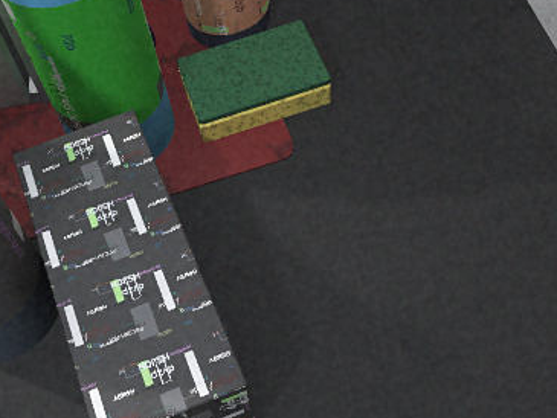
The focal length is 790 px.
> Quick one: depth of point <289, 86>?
54.2 cm
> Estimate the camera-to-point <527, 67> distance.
57.1 cm
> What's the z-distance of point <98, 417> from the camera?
38.0 cm
